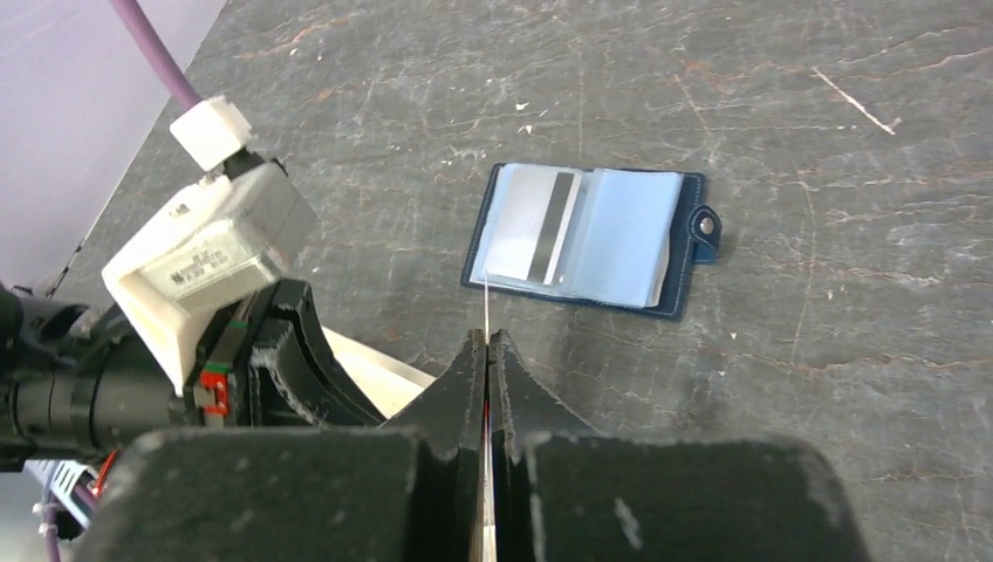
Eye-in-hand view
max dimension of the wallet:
17.2 centimeters
